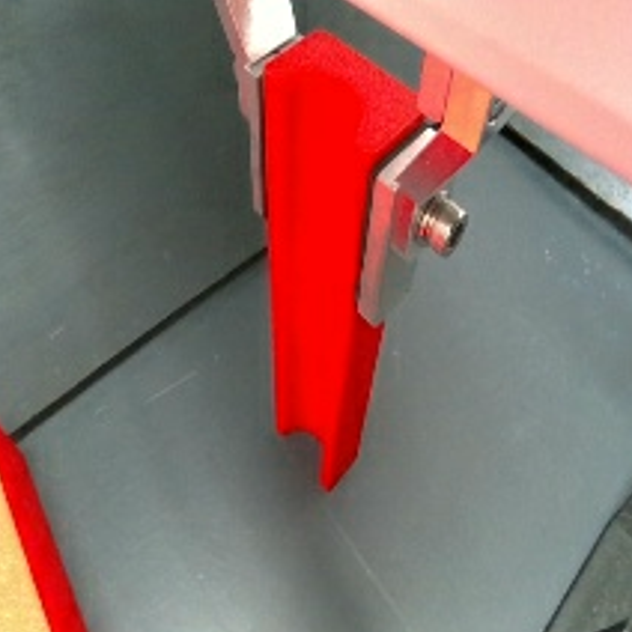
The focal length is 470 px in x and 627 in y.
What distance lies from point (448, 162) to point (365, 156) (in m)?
0.02

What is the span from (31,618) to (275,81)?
5.91 inches

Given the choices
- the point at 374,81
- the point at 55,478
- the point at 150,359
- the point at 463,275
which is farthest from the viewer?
the point at 463,275

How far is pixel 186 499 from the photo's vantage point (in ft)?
0.73

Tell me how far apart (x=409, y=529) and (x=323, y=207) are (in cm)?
13.3

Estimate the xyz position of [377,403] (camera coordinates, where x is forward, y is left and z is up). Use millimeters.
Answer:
(252, -33, -36)

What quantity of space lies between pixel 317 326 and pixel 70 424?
0.478ft

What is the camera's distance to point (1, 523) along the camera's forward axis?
0.16 metres

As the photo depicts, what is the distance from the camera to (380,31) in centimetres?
32.4

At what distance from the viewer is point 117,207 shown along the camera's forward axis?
243 mm

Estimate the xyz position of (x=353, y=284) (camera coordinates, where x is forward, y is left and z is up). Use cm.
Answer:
(14.6, -1.1, 0.7)

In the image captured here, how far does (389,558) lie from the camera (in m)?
0.21

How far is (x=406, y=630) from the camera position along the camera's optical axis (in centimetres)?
20.1

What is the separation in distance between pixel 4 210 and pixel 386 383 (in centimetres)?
20.2

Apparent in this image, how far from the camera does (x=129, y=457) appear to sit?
0.23 metres

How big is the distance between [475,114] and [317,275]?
78 mm

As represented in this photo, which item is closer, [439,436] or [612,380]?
[439,436]

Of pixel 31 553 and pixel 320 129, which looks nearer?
pixel 320 129

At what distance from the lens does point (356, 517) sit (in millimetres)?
222

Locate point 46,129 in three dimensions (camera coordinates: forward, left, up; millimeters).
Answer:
(223, 132, 68)

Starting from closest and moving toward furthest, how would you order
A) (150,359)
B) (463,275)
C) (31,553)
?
(31,553), (150,359), (463,275)

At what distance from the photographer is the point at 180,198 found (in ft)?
0.85

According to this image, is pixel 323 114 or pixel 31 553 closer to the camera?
pixel 323 114
